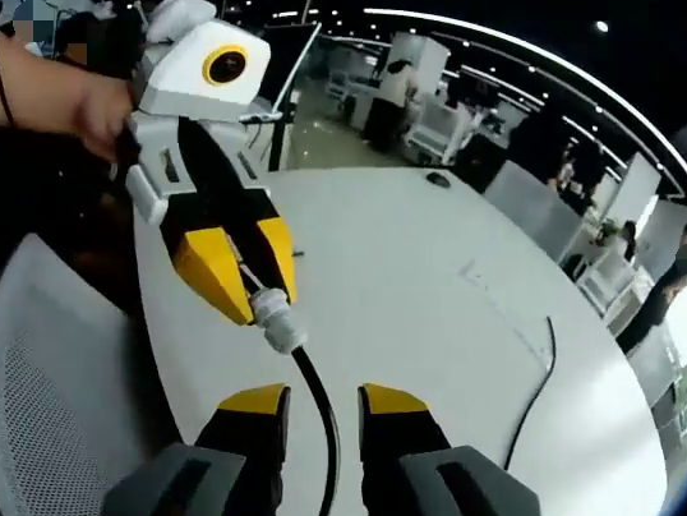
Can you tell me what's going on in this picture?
In an office-like space, a handheld gripper with yellow tips holds a pale fitting with a black cable running through it above a white table, while another pair of yellow-tipped jaws reaches in from the bottom.
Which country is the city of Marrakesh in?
Marrakesh is in Morocco.
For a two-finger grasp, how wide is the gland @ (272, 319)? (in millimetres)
16
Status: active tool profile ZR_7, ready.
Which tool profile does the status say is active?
The active tool profile is ZR_7.
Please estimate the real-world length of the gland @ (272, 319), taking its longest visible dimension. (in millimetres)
31
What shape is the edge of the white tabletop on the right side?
It is curved and rounded.
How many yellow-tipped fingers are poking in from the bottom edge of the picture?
Two
